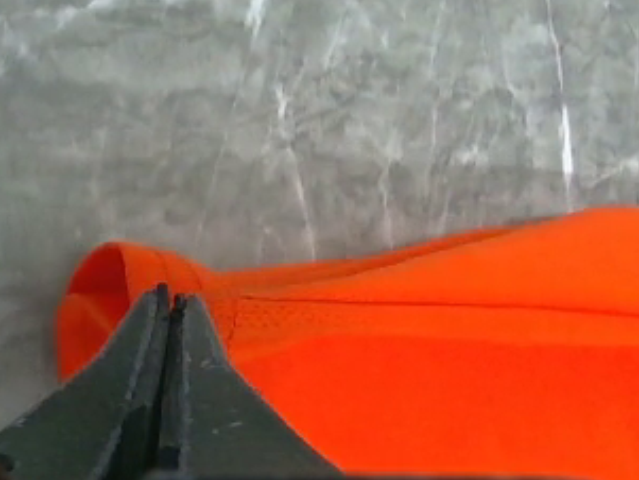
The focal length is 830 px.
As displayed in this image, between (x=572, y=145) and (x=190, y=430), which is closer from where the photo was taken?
(x=190, y=430)

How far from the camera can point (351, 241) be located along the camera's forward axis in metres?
0.284

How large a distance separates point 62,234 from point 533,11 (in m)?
0.209

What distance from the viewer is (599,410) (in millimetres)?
337

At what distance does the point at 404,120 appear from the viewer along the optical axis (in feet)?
0.980

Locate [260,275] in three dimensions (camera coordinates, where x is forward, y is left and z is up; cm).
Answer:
(26.2, 1.9, -1.1)

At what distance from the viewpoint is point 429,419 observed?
292 mm

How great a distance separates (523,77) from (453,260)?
0.083 m

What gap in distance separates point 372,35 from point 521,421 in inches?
5.87

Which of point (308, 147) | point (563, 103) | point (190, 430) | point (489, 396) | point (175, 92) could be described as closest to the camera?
point (190, 430)

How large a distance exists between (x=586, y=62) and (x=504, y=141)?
59 mm

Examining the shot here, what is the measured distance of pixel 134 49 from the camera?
0.244m

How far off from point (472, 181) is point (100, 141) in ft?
0.467

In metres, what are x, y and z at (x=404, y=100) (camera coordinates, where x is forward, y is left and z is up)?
(0.299, -0.029, 0.049)

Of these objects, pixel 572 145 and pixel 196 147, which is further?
pixel 572 145

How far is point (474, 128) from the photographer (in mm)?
316

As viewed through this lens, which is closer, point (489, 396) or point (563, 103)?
point (489, 396)

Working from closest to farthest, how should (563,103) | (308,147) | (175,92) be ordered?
(175,92), (308,147), (563,103)

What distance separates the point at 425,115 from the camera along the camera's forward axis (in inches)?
11.96

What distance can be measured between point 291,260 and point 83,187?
0.238 ft

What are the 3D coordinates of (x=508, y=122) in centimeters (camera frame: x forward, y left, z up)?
(32.6, -7.1, 4.5)

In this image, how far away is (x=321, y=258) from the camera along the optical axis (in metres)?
0.277

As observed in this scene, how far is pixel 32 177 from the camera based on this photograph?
225 mm
